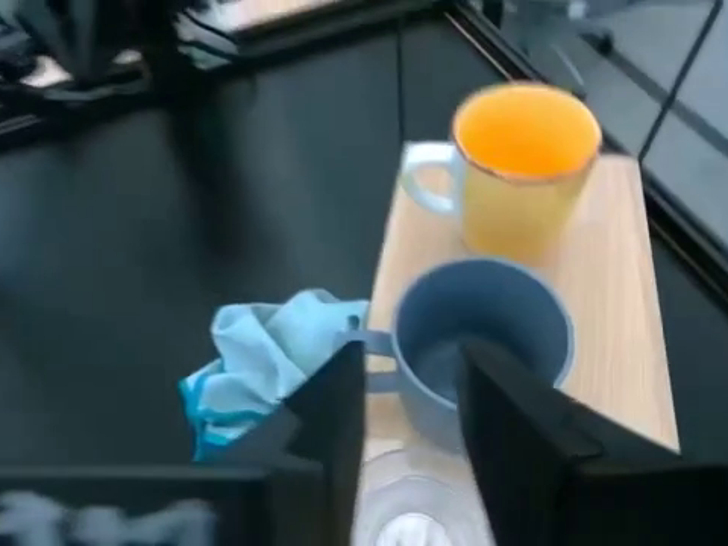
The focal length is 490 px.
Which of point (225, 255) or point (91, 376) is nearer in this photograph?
point (91, 376)

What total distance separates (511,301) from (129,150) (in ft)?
1.432

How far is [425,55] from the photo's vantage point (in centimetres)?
57.0

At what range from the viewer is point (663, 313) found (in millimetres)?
377

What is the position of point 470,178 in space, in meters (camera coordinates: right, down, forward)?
(0.063, -0.056, 0.291)

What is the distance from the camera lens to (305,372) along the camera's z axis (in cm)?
34.8

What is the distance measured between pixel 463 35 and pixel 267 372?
0.467 metres

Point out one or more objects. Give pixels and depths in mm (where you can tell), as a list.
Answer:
- grey-blue mug (439, 322): 294 mm
- clear cup (398, 524)

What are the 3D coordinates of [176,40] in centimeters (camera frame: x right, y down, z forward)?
(-20.5, -25.5, 53.4)

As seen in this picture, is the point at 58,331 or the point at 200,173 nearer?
the point at 58,331

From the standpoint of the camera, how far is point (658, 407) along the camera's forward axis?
29.8cm

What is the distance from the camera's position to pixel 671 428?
0.953ft

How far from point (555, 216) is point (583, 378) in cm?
10.5

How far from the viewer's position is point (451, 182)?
354 millimetres

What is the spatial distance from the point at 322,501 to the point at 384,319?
11.63 inches

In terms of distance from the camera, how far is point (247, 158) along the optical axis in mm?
499

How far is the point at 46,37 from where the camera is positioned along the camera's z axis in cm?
36.0

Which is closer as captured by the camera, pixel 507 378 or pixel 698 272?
pixel 507 378
